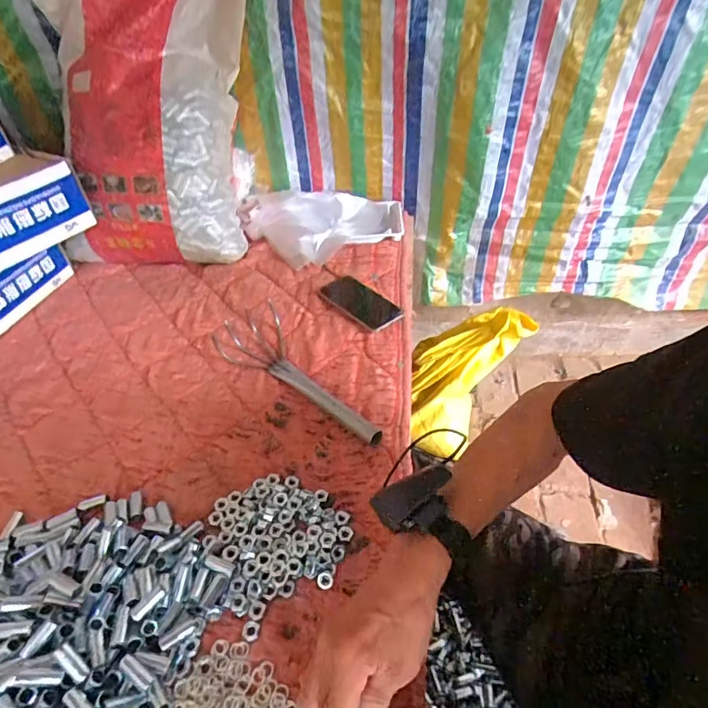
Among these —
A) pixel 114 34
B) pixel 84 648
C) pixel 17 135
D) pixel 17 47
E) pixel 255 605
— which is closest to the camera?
pixel 84 648

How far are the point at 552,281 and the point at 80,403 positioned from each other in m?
1.00

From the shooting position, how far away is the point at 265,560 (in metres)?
0.48

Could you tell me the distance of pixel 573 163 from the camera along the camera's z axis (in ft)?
2.97

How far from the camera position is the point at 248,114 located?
84.4cm

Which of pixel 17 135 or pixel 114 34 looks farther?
pixel 17 135

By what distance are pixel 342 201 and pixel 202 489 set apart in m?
0.63

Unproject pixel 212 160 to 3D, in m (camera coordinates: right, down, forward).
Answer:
(-0.241, -0.330, 0.768)

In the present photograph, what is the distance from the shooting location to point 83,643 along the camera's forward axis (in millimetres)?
397

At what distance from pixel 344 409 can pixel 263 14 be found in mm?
618

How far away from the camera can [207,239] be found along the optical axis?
2.631 ft

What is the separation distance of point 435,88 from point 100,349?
0.69 metres

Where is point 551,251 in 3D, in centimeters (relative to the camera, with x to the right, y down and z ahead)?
(45.0, -23.5, 102.8)

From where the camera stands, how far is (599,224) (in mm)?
971

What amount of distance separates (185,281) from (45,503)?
0.42 metres

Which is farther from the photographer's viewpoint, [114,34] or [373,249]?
[373,249]

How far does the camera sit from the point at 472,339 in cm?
97.0

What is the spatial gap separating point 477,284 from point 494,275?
0.04 meters

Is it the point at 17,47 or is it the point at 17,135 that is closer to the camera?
the point at 17,47

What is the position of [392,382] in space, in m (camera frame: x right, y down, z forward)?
(0.057, 0.042, 0.664)

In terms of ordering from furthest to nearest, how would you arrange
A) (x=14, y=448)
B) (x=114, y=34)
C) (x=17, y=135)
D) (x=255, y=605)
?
(x=17, y=135) → (x=114, y=34) → (x=14, y=448) → (x=255, y=605)

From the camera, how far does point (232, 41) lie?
0.72 meters

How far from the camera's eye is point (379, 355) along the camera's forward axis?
0.70 meters
